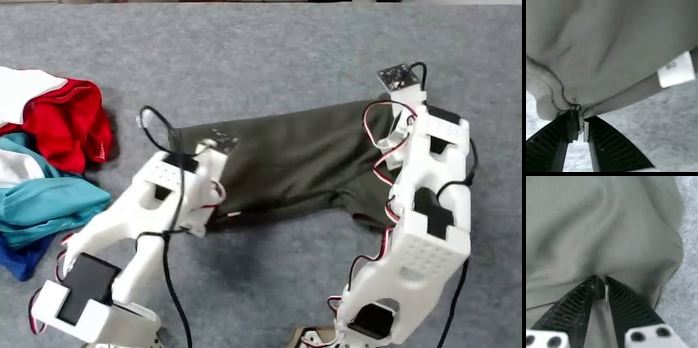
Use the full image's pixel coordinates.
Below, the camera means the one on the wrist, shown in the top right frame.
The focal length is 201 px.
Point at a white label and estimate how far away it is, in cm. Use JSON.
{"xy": [676, 70], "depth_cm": 10.2}
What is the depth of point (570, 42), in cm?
10.3
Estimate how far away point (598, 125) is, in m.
0.111
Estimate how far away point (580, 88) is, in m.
0.115
